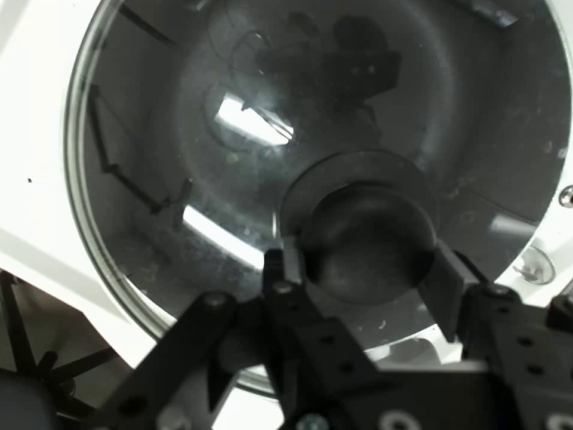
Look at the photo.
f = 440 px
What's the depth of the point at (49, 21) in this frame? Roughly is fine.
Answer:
Around 0.30 m
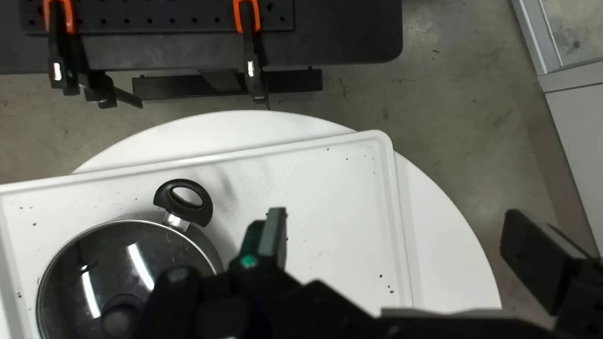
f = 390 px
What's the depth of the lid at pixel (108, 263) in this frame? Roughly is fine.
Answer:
Around 0.65 m
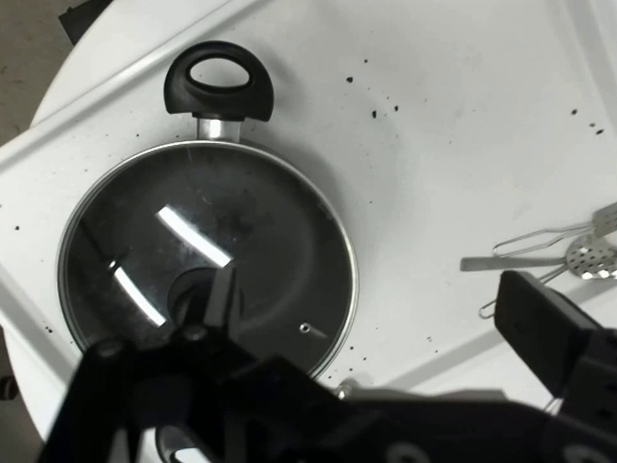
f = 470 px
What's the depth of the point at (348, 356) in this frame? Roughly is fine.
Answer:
Around 0.56 m
